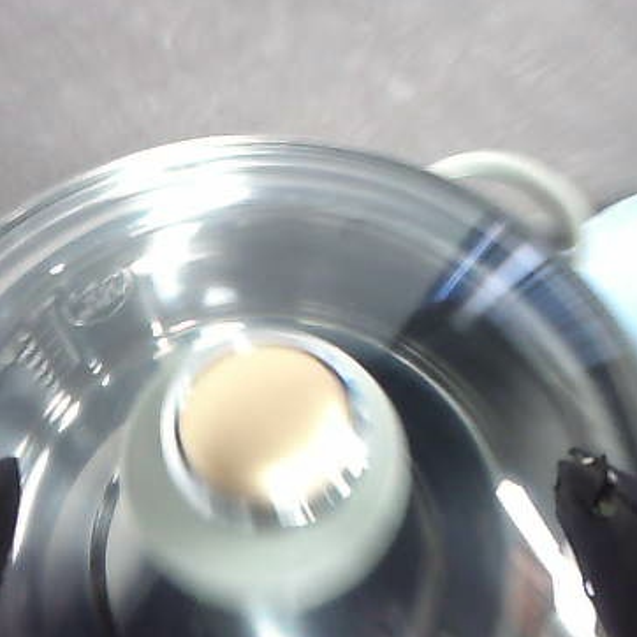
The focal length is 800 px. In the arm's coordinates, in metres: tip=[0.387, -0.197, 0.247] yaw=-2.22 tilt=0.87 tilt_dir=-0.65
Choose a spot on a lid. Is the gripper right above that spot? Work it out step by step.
Lid: at (69, 336)
Going straight down, the gripper lands at: (292, 567)
Gap right in the picture ≈ -0.078 m
Gap up in the picture ≈ 0.091 m
Picture right, in the arm's axes = (cos(yaw), sin(yaw)) = (cos(-2.22), sin(-2.22)) = (-0.605, -0.797)
Picture up, in the arm's axes = (-sin(yaw), cos(yaw)) = (0.797, -0.605)
Move = gap right * picture right + gap up * picture up = -0.078 * (-0.605, -0.797) + 0.091 * (0.797, -0.605) = (0.120, 0.007) m
New position = tip + move = (0.387, -0.197) + (0.120, 0.007) = (0.507, -0.190) m
Distance to move = sqrt(0.120^2 + 0.007^2) = 0.120 m
Lined up (within 0.02 m)? 0.120 >= 0.02, so no
